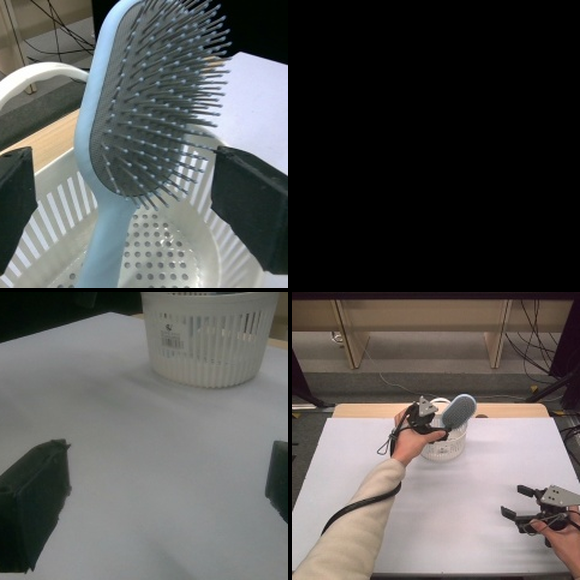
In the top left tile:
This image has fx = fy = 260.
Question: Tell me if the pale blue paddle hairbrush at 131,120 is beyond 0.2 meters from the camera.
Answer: No.

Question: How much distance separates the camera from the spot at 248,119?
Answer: 0.341 meters.

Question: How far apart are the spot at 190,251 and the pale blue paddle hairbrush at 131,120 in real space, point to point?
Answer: 0.159 meters.

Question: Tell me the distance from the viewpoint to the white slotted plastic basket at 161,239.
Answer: 0.219 meters.

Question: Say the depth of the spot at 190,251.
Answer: 0.213 meters.

